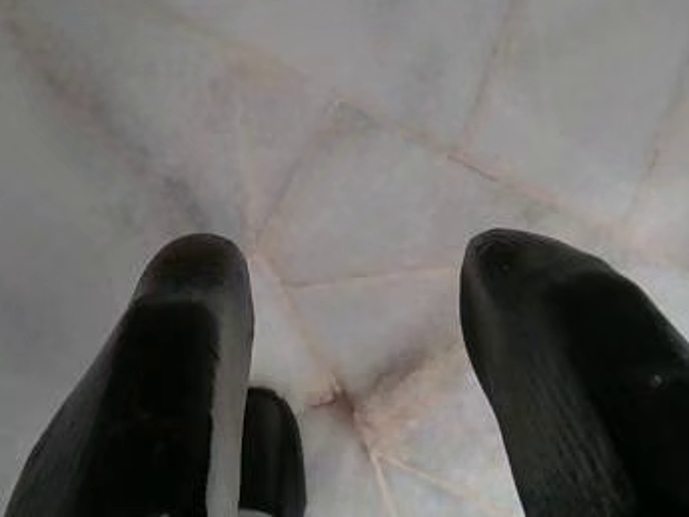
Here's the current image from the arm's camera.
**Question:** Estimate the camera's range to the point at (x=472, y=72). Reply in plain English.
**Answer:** The distance from the camera to the point at (x=472, y=72) comes out to 68.5 cm.

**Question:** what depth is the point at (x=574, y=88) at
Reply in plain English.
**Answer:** The point at (x=574, y=88) is at a depth of 68.6 cm.

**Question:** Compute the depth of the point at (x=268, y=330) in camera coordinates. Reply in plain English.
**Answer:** The depth of the point at (x=268, y=330) is 66.4 cm.

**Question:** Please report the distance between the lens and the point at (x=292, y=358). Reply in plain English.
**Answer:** The point at (x=292, y=358) sits 66.2 cm from the camera.

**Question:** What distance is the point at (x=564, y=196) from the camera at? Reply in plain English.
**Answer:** Relative to the camera, the point at (x=564, y=196) sits at a depth of 67.8 cm.

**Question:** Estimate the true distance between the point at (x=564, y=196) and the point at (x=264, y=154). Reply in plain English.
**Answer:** The vector from the point at (x=564, y=196) to the point at (x=264, y=154) has a length of 25.0 cm.

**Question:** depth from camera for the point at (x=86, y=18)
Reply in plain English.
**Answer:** From the viewpoint of this photo, the point at (x=86, y=18) is 68.5 cm away.

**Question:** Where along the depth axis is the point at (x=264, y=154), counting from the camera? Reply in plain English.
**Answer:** The range from the camera to the point at (x=264, y=154) is 67.6 cm.

